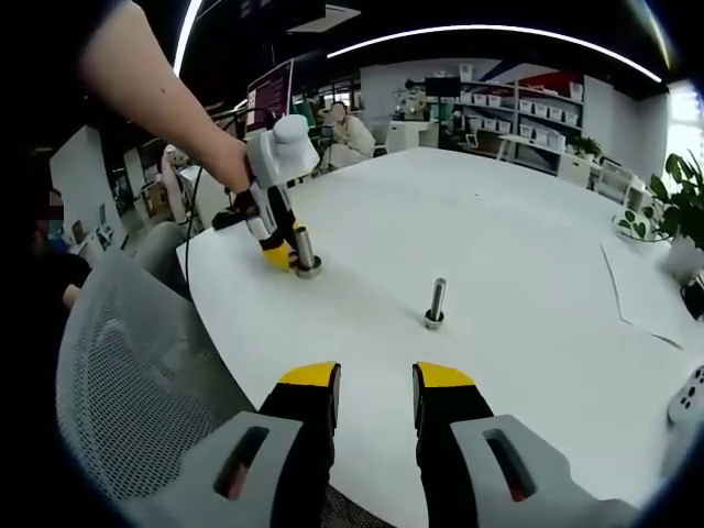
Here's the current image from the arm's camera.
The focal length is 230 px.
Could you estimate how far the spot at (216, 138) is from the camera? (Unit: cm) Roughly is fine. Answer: approximately 20 centimetres
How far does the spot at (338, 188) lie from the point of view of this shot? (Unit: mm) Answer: approximately 606 millimetres
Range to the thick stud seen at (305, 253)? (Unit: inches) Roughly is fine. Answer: approximately 12 inches
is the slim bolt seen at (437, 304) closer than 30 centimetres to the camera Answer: yes
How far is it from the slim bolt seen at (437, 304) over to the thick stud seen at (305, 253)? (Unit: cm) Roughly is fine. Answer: approximately 18 centimetres
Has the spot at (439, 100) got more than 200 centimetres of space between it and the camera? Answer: yes
